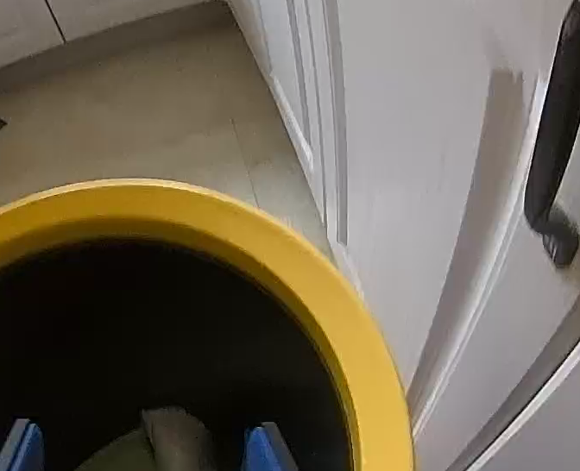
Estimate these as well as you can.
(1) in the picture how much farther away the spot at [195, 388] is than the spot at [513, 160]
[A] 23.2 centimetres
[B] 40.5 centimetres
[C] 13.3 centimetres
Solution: C
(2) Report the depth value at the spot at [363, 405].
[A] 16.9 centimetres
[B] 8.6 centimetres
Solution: A
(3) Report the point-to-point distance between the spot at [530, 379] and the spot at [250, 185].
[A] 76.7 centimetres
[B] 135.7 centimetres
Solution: A
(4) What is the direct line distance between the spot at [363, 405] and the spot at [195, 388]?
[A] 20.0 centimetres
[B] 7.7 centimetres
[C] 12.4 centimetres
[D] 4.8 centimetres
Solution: A
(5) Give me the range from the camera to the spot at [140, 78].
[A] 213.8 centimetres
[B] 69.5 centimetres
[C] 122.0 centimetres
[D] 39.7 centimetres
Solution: C
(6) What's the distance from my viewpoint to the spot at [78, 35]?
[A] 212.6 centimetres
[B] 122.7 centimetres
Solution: B
